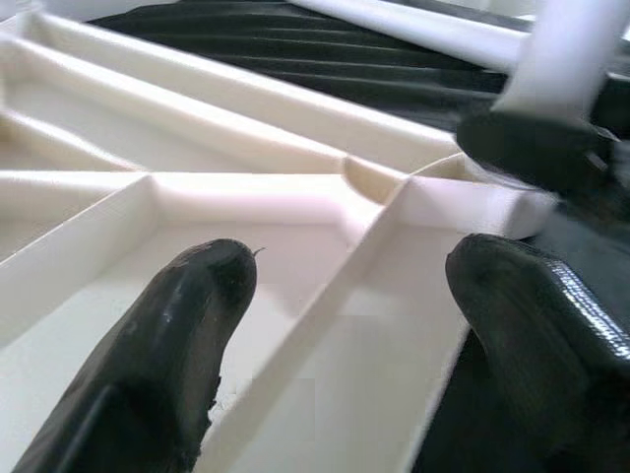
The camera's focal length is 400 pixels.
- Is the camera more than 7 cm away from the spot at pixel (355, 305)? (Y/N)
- Y.
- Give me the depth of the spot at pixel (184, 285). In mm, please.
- ~70 mm.
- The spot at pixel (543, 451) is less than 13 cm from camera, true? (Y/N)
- Y.
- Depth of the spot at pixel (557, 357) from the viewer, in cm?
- ~6.2 cm.
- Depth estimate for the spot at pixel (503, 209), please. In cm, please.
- ~18.2 cm.
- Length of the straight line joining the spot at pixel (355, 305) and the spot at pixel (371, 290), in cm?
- ~1.1 cm.
